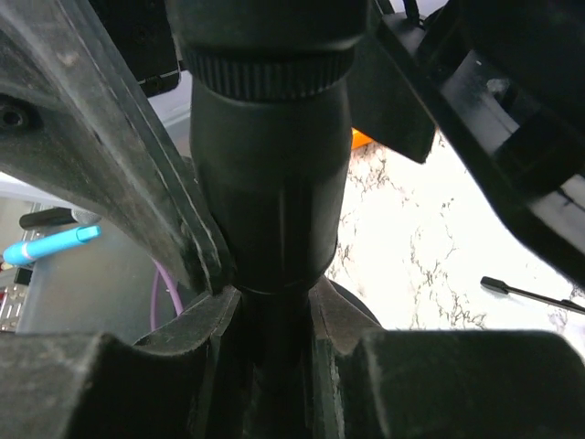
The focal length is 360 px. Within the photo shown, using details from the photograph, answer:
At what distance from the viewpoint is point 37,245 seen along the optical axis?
0.65 metres

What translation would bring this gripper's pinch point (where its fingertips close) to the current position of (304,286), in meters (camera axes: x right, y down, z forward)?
(0.008, -0.005, -0.066)

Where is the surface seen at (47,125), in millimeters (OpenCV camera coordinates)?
(-60, -23, 85)

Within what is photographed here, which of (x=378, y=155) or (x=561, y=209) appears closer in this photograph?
(x=561, y=209)

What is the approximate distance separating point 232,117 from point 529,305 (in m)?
0.34

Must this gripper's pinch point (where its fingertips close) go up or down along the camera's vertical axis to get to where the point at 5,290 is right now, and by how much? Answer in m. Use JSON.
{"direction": "down", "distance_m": 0.113}

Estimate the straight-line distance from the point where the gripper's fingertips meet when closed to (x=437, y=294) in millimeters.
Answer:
243

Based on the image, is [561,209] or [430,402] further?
[561,209]

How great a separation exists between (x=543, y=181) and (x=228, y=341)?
0.220 ft

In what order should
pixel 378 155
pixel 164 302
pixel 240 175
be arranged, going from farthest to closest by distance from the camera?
pixel 164 302 → pixel 378 155 → pixel 240 175

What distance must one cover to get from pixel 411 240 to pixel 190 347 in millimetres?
339

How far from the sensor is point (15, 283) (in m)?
0.67

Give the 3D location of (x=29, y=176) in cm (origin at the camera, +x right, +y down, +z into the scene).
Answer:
(-6.3, -1.1, 8.4)

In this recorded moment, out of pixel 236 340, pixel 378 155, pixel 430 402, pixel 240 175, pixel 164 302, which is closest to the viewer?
pixel 430 402

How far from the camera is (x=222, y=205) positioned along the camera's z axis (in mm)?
63

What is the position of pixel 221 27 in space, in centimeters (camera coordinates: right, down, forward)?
(-0.9, -2.4, 4.3)

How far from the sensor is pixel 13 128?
0.09 m

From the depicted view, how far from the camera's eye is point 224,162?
5.8 centimetres

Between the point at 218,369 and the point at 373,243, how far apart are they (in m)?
0.34

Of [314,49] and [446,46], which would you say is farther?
[446,46]

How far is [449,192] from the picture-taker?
0.37m

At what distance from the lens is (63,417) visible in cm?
2.9

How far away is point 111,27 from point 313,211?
8.6 cm

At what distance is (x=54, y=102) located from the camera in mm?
64

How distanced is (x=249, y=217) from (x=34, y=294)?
77.5cm

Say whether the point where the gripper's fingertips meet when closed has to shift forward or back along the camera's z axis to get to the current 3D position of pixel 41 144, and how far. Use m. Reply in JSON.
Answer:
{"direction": "back", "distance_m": 0.062}

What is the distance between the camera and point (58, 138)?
0.08 meters
